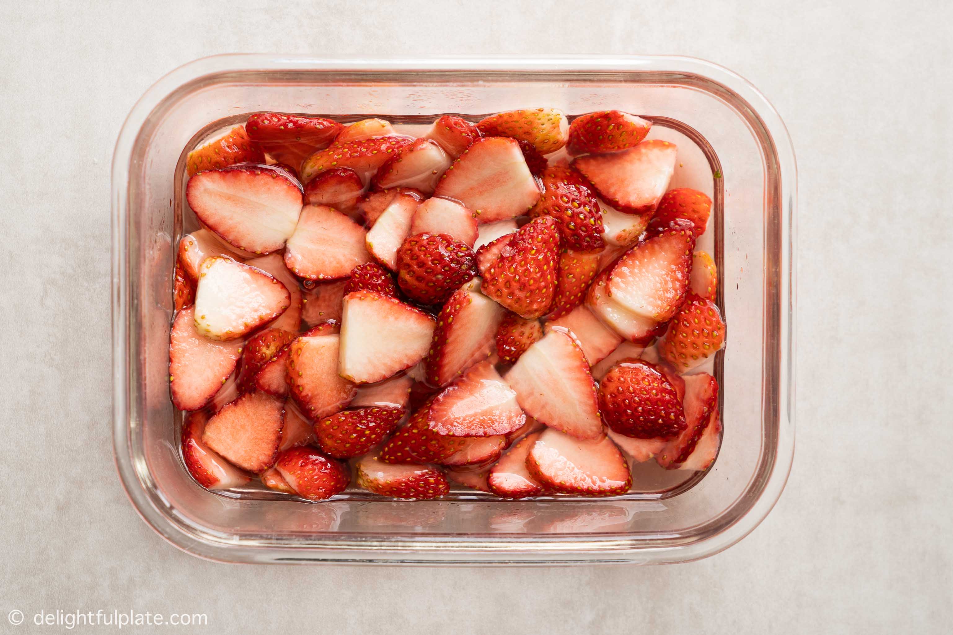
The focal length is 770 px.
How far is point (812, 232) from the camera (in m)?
0.260
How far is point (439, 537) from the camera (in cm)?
23.0
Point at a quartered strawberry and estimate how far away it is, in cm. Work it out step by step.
Pixel: (247, 206)
Edges: (186, 189), (297, 221)
Span in the image = sqrt((297 - 186)^2 + (221 - 189)^2) = 116 px
Real span ≈ 3.5 cm
Depth = focal length * real span / span in the image = 770 * 3.5 / 116 = 23.2 cm
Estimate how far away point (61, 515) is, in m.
0.255
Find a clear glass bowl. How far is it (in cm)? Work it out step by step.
Pixel: (465, 512)
Edges: (112, 308), (789, 312)
Span in the image = sqrt((789 - 112)^2 + (312 - 308)^2) = 677 px
Real span ≈ 20.5 cm
Depth = focal length * real span / span in the image = 770 * 20.5 / 677 = 23.3 cm
